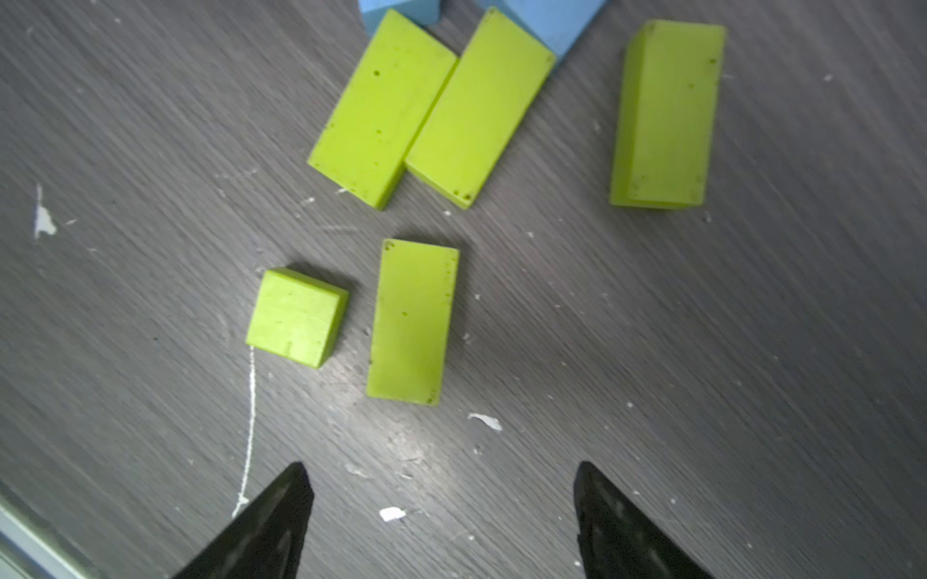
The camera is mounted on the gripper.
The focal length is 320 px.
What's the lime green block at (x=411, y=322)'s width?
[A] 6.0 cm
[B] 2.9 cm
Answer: [B]
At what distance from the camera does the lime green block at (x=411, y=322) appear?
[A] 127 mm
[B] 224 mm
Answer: [A]
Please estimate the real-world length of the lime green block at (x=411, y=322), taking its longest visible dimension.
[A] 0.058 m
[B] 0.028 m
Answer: [A]
